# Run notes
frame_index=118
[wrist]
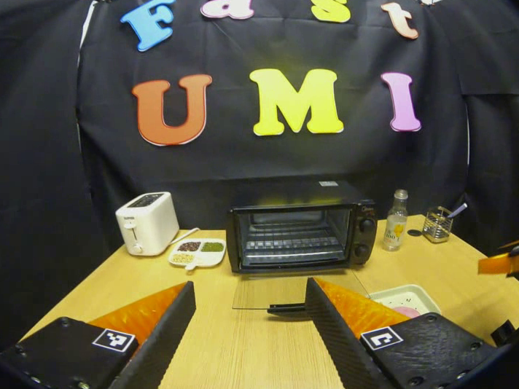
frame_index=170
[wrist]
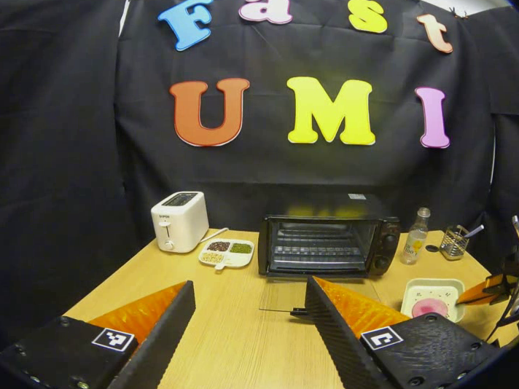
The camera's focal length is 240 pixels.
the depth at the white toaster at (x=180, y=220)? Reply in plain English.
The depth at the white toaster at (x=180, y=220) is 24.9 inches.
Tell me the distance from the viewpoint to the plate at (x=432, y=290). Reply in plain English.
The distance between the lens and the plate at (x=432, y=290) is 16.0 inches.
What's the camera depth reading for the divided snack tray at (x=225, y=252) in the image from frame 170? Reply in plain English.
The distance between the lens and the divided snack tray at (x=225, y=252) in the image from frame 170 is 26.3 inches.
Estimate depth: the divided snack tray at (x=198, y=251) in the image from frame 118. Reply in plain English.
The camera's distance to the divided snack tray at (x=198, y=251) in the image from frame 118 comes out to 24.7 inches.
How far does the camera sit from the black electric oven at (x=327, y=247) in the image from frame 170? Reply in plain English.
The image puts the black electric oven at (x=327, y=247) in the image from frame 170 at a depth of 24.7 inches.
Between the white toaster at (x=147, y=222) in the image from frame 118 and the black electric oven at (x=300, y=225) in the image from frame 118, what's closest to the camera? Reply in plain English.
Of the white toaster at (x=147, y=222) in the image from frame 118 and the black electric oven at (x=300, y=225) in the image from frame 118, nearest the camera position is the white toaster.
